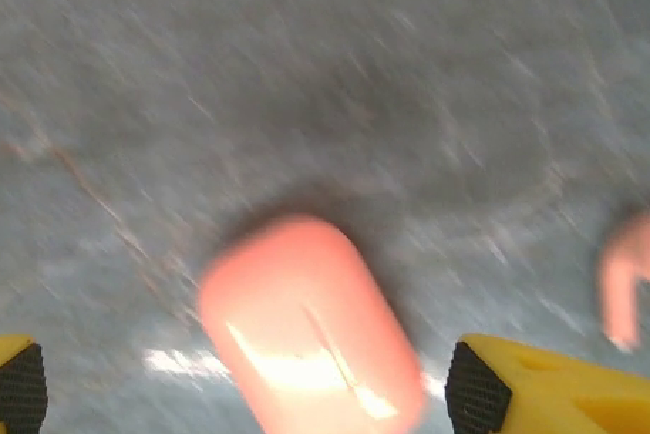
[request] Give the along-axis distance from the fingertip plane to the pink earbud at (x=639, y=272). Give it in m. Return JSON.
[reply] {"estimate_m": 0.033}
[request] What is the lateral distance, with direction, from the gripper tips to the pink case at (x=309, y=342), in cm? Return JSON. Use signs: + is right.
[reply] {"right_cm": 1.6}
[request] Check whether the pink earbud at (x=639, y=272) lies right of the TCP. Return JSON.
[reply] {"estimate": true}
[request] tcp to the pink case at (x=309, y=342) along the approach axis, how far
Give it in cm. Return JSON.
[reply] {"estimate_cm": 3.2}
